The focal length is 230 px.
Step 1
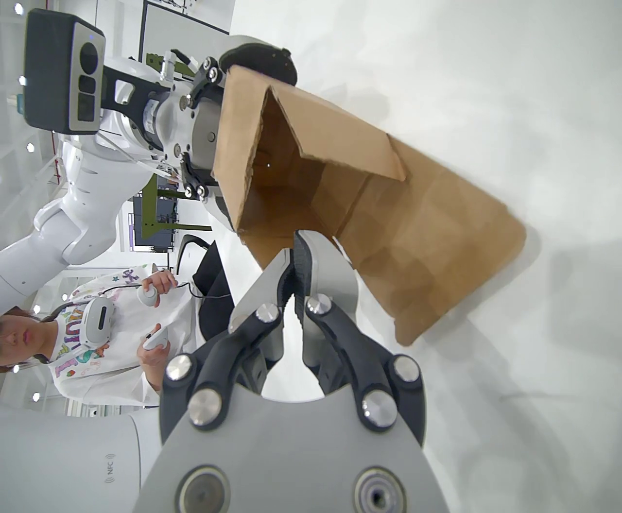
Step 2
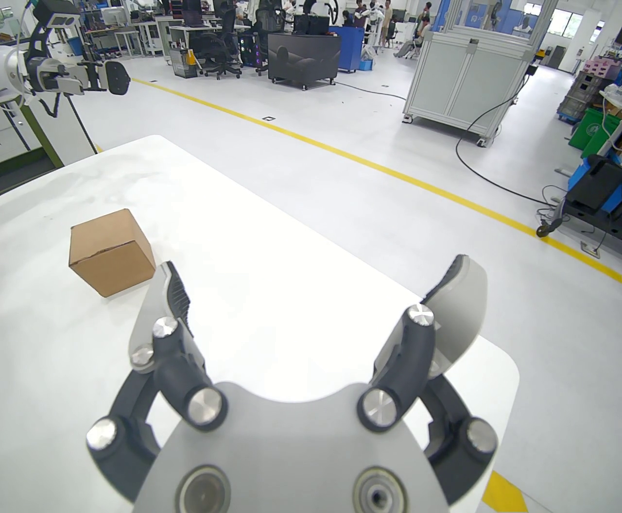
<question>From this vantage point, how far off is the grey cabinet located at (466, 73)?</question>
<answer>2.095 m</answer>
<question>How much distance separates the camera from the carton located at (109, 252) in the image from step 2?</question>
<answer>0.297 m</answer>
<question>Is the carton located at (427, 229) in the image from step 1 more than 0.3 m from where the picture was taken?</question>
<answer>No</answer>
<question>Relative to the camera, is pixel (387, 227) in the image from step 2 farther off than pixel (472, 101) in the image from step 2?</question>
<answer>No</answer>
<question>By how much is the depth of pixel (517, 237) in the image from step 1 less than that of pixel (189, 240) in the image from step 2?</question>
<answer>0.335 m</answer>
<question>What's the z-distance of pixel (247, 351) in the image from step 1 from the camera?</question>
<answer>0.072 m</answer>
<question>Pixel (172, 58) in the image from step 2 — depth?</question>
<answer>2.545 m</answer>
